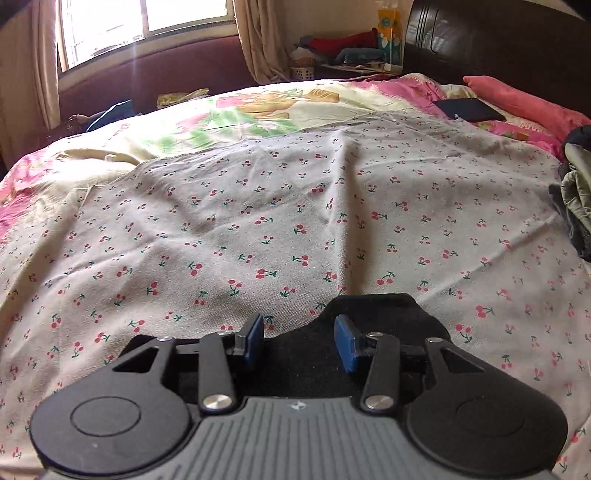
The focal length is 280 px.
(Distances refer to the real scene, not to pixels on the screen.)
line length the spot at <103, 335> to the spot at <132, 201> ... 22 cm
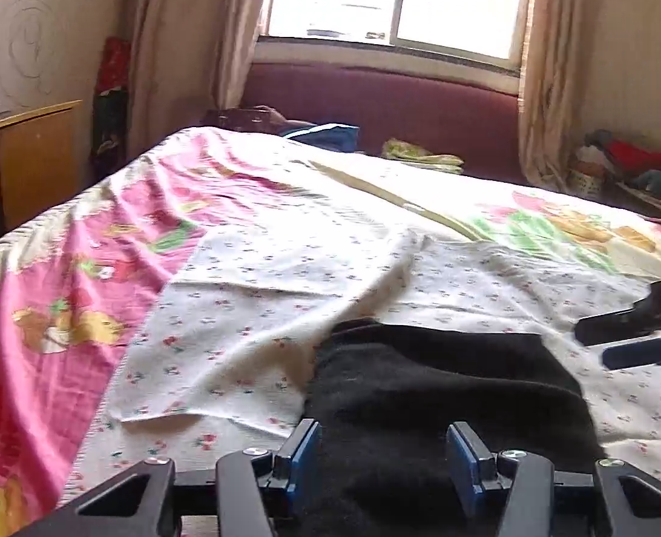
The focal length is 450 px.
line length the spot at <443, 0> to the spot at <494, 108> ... 71 cm
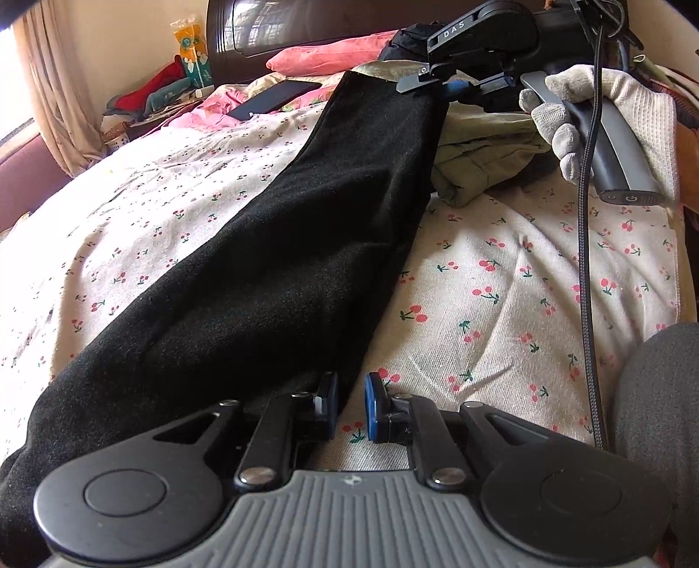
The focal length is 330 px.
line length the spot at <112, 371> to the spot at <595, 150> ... 30 cm
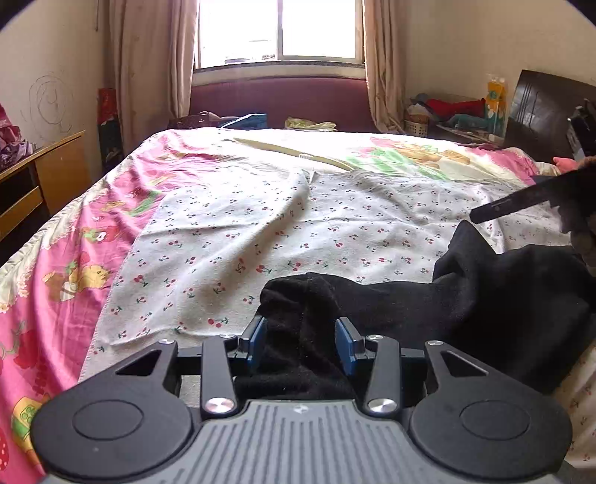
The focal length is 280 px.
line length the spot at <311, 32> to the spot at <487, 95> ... 148 cm
